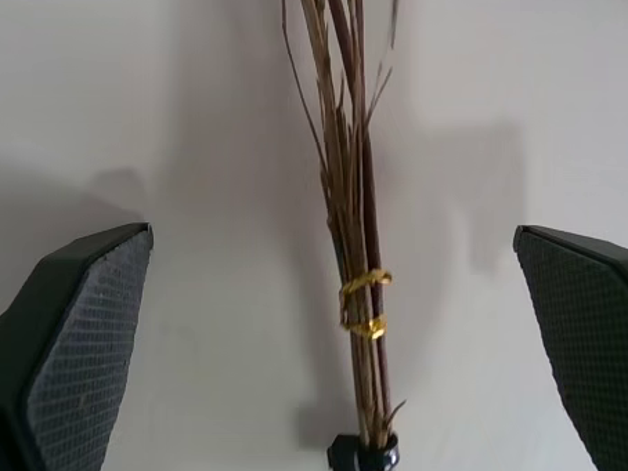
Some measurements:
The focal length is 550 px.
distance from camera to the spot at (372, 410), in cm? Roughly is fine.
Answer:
11 cm.
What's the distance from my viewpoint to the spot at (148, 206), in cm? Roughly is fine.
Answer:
11 cm.
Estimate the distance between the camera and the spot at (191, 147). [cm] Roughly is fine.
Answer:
11 cm.
